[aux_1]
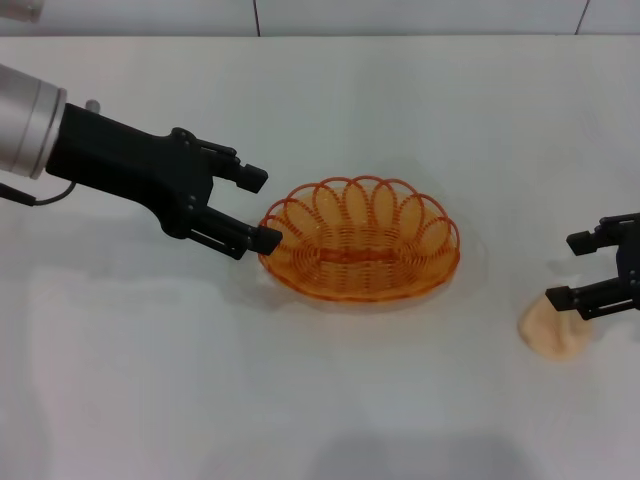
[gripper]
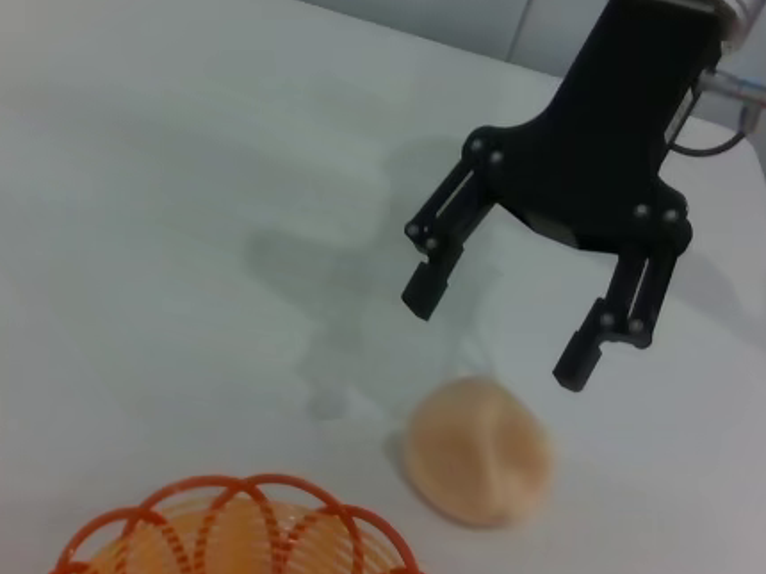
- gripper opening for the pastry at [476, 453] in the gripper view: 63 mm
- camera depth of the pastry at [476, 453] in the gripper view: 443 mm
